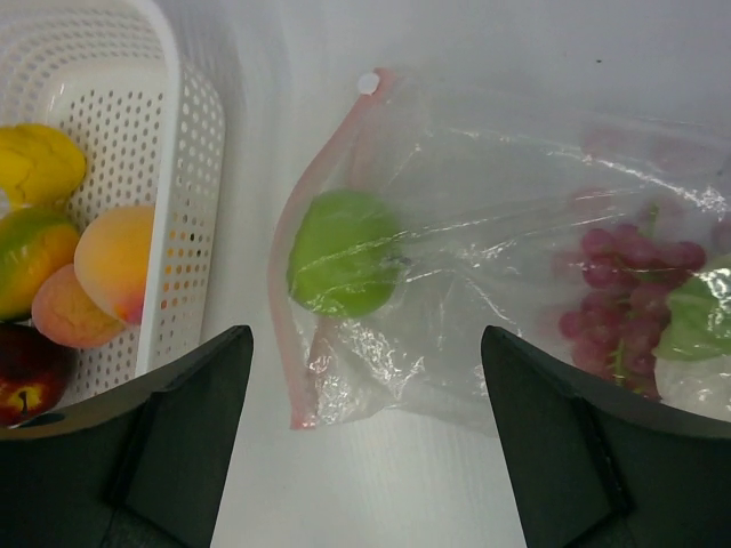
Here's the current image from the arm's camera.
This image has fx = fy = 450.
> In the camera's view, which way, right or left, should the glossy yellow-green mango @ (39, 240) be pushed to move it away from the gripper?
left
> Viewing this image upside down (turned, not mirrored), which side of the green apple @ (344, 268) is the dark red apple @ (37, 368) on, right or left?
right
> Which edge of the image, left or right, should be trimmed inward to remove the glossy yellow-green mango @ (39, 240) while keeping the green apple @ (344, 268)?
left
> To set a sponge in the opposite half of the image from the part of the basket @ (97, 71), should the robot put it in the left or right half?
right
